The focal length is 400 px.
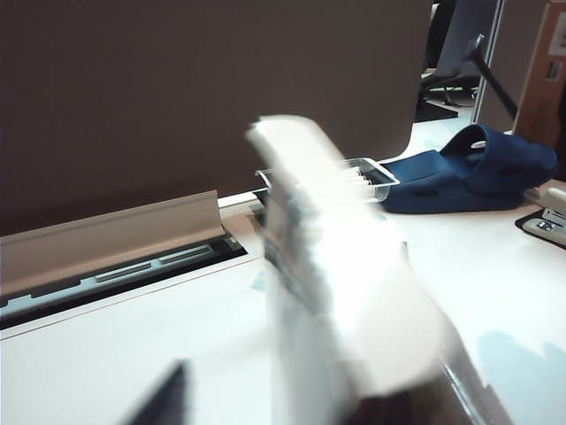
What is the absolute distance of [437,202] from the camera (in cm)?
62.2

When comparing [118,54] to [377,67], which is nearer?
[118,54]

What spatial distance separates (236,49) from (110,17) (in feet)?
0.512

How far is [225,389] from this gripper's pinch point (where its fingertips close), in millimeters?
283

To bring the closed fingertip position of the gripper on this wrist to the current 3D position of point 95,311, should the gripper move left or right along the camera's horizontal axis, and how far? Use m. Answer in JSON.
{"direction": "left", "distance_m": 0.203}

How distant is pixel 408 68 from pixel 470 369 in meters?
0.521

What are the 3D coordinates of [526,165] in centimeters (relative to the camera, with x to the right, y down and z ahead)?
(35.7, -7.3, 61.1)

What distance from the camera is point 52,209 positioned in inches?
20.00

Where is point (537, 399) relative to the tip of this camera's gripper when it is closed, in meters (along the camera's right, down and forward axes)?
(0.218, 0.120, 0.245)

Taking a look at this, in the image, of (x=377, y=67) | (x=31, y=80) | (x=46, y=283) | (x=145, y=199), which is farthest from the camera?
(x=377, y=67)

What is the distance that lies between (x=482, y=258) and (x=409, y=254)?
0.307ft

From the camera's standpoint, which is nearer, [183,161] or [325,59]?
[183,161]

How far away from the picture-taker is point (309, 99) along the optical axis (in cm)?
62.9

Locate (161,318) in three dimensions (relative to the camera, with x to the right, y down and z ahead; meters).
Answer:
(-0.137, 0.111, 0.428)

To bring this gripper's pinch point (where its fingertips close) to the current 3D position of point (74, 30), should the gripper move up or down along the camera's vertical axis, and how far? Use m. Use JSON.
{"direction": "up", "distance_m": 0.237}

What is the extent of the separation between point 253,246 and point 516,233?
378 mm

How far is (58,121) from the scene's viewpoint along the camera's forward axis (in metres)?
0.469

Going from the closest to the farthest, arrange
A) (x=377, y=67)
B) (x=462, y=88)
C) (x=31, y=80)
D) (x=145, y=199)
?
(x=31, y=80)
(x=145, y=199)
(x=377, y=67)
(x=462, y=88)

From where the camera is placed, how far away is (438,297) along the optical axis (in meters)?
0.458

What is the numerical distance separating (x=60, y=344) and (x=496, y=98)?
87.5 cm

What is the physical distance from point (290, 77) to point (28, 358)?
0.471 m

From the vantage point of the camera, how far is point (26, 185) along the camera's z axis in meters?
0.481

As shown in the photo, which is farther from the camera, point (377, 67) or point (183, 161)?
point (377, 67)

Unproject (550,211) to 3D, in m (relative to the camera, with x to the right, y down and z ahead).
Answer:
(0.365, -0.003, 0.566)

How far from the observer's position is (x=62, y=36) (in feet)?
1.429

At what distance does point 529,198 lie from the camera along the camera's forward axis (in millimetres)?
671

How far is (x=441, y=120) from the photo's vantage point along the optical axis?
1084 mm
